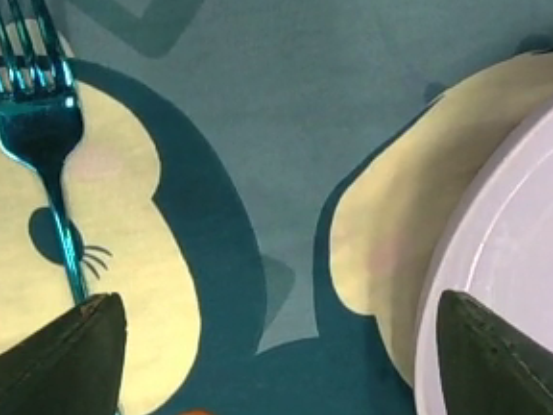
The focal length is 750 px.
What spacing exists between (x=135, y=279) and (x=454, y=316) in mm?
119

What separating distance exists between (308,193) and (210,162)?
3.2 centimetres

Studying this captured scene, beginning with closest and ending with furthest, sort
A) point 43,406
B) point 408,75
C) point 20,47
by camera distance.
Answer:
point 43,406
point 20,47
point 408,75

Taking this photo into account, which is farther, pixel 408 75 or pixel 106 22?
pixel 408 75

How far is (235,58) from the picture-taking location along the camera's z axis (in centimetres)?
21.0

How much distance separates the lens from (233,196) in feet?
0.738

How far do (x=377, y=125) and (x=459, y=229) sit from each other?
4.0 cm

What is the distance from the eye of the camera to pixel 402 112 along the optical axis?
0.228 metres

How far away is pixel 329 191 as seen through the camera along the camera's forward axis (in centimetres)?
23.1

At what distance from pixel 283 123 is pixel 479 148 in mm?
65

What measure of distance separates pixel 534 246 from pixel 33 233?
0.163m

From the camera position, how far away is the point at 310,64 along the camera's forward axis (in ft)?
0.708

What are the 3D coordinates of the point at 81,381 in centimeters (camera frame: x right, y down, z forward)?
(-3.1, 2.8, 11.9)

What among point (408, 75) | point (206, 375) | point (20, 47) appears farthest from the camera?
point (206, 375)

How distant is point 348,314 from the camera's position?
0.249 metres

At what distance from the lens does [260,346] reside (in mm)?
246

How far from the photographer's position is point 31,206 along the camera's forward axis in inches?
8.35

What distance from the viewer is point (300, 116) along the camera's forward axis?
22.1cm

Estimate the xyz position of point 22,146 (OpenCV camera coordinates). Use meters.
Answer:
(-0.070, -0.017, 0.206)

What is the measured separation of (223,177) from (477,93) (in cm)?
8.2

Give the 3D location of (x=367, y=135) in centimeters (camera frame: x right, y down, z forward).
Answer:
(2.8, -2.2, 22.8)

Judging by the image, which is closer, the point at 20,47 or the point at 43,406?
the point at 43,406

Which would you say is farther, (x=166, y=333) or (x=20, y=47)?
(x=166, y=333)
